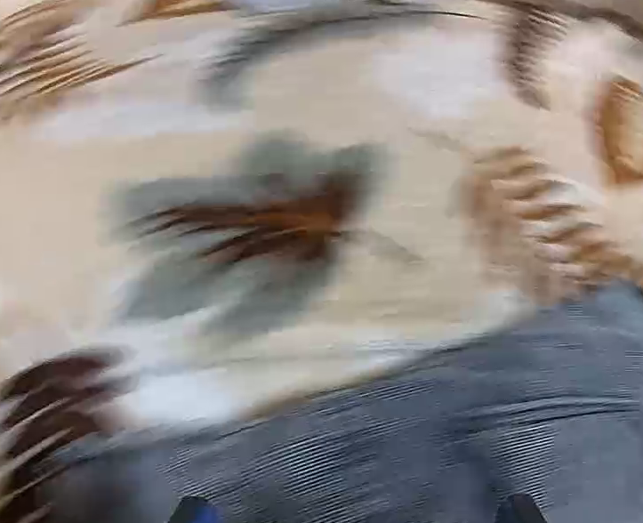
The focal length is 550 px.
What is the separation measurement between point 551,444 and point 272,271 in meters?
0.15

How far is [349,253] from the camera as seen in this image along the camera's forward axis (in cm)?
27.1

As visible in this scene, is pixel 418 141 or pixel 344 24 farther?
pixel 344 24

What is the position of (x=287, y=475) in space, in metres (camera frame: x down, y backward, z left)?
(0.076, -0.185, 0.013)

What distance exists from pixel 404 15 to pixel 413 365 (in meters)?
0.30

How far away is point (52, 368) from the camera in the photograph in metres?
0.21

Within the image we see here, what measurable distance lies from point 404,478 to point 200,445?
7.7cm

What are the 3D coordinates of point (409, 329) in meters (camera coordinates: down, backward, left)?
(0.031, -0.252, -0.041)

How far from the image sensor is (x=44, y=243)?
9.77 inches

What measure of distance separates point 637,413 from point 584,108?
0.860ft

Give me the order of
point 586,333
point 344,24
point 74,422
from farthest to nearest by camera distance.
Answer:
1. point 344,24
2. point 586,333
3. point 74,422

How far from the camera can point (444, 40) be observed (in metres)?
0.40

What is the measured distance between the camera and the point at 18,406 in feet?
0.66

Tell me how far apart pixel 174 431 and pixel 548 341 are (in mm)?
171

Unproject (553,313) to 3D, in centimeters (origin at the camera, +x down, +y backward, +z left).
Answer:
(2.3, -25.2, -11.4)

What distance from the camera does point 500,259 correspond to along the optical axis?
0.29 m

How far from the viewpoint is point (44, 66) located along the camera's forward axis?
319mm

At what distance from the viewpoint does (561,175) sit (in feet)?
1.11

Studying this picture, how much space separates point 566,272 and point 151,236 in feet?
0.73

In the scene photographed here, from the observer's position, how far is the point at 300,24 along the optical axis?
373mm

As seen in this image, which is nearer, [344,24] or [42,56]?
[42,56]

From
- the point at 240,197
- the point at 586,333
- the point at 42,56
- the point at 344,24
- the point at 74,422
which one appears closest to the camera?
the point at 74,422
